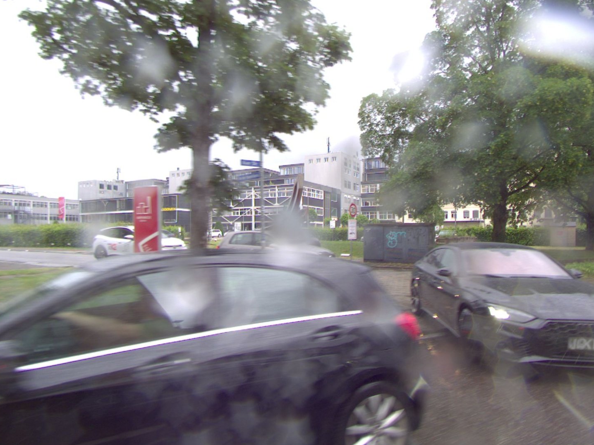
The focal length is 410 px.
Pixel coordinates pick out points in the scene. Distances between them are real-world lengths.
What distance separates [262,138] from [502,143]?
11270 millimetres

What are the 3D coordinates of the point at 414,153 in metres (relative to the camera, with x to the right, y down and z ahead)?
(5.00, -2.86, 17.65)

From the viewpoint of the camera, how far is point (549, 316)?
173 inches

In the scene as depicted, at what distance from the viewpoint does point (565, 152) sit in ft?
49.6

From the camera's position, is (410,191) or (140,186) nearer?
(140,186)

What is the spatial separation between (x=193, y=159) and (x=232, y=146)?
6.66 feet

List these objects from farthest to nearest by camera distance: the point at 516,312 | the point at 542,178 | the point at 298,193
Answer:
1. the point at 298,193
2. the point at 542,178
3. the point at 516,312

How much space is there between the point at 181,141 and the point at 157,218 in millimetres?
4793

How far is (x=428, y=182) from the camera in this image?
1821 cm

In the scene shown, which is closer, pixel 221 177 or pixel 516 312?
pixel 516 312

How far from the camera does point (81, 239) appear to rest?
115 feet

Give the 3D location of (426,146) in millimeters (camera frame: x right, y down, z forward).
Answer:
(5510, -3150, 17672)

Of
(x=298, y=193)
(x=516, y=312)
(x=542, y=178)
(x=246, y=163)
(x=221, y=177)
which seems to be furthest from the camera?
(x=298, y=193)

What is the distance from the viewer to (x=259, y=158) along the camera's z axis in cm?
1083

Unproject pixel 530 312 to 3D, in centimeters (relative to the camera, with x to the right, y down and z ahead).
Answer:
(251, 93, 445)

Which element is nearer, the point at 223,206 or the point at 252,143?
the point at 223,206

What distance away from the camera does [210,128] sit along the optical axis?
22.5ft

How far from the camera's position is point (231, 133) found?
8.23 metres

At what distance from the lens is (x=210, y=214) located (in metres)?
7.29

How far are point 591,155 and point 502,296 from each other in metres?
14.4

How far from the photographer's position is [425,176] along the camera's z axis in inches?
724

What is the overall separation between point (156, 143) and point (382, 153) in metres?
19.2

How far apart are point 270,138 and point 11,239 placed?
4429 cm
